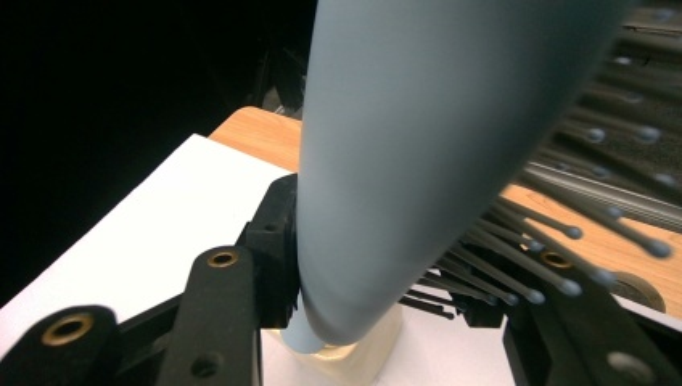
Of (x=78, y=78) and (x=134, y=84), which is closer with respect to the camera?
(x=78, y=78)

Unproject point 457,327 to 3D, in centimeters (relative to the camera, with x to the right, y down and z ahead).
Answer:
(9.8, 11.2, 29.0)

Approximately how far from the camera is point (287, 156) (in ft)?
1.595

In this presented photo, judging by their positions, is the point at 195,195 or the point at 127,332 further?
the point at 195,195

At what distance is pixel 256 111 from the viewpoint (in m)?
0.567

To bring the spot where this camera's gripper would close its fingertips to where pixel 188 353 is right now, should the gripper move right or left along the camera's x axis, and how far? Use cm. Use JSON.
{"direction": "left", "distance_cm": 3.1}

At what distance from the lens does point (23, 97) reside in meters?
0.723

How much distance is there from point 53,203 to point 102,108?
9.91 inches

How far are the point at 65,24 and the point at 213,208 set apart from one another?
2.219ft

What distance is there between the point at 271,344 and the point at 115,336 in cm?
27.7

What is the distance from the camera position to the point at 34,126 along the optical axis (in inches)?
29.49

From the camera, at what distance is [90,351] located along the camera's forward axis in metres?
0.051

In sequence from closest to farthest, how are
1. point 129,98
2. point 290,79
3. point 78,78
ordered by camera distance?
point 78,78 → point 129,98 → point 290,79

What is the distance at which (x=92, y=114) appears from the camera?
84.0cm

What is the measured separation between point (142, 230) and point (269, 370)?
24.4 centimetres

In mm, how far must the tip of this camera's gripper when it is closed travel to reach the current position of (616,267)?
320

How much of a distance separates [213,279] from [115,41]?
1019 mm

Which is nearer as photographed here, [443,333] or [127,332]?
[127,332]

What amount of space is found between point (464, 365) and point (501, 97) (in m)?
0.289

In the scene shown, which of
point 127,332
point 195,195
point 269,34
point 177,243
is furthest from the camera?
point 269,34

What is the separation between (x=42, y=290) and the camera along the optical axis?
395 millimetres

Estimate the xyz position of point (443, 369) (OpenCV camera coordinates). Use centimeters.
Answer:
(8.1, 13.9, 27.3)

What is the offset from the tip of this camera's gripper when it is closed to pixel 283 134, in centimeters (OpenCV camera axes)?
(-9.2, -9.3, 40.5)

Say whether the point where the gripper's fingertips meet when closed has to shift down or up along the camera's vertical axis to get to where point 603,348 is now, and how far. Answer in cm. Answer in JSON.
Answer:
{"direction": "down", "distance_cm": 1.6}

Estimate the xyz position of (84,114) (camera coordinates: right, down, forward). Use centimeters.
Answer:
(-61.0, -18.5, 82.6)

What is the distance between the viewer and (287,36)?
4.239 ft

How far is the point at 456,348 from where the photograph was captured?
0.922ft
